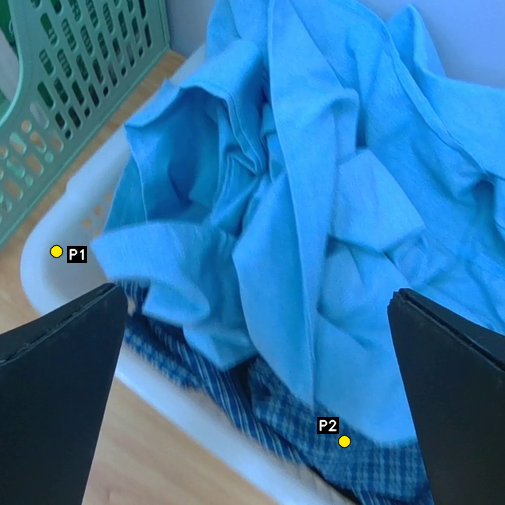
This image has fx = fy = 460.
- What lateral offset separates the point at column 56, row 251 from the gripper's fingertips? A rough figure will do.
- About 113 millimetres to the left, I think.
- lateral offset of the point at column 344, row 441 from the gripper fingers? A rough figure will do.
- 43 millimetres to the right, more or less.
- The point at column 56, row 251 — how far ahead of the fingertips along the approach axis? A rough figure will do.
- Approximately 79 millimetres.
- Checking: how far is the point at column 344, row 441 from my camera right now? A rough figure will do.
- 226 millimetres, roughly.
